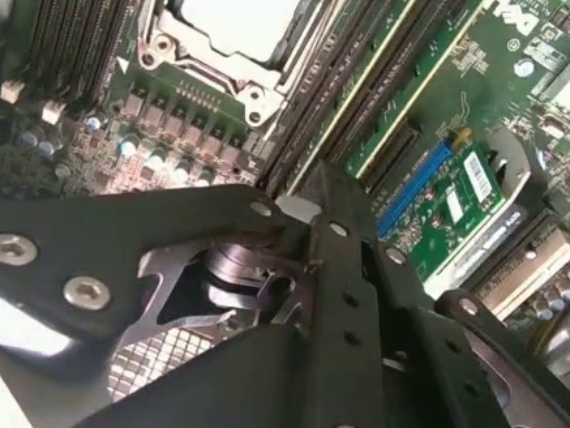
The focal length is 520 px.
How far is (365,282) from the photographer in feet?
0.343

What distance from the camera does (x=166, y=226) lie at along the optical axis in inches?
3.86

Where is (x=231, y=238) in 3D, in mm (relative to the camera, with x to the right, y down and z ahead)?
(-11, 5, 112)

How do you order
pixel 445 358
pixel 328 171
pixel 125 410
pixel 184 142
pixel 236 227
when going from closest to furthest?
pixel 125 410 < pixel 445 358 < pixel 236 227 < pixel 328 171 < pixel 184 142

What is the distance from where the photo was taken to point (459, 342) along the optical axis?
0.320 ft

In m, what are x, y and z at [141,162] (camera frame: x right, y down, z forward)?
(-0.075, -0.027, 0.274)

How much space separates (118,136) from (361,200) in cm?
16.0

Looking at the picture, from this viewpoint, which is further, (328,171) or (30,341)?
(328,171)

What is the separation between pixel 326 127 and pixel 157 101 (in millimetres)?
83

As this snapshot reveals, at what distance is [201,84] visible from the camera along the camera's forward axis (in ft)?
0.810

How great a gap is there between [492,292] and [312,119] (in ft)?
0.469

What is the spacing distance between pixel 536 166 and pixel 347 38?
0.096 meters

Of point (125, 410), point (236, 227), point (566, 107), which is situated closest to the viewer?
point (125, 410)

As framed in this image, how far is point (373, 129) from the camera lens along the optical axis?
236 mm

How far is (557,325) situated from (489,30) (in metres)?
0.177

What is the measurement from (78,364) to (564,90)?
220 mm

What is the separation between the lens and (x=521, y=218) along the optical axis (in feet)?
0.616

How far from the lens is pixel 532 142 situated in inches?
9.55

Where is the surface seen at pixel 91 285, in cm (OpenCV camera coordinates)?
(-2.9, 1.1, 7.7)

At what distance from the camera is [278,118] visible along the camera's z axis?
0.808ft

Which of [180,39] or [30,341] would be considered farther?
[180,39]

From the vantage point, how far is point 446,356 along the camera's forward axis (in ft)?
0.299
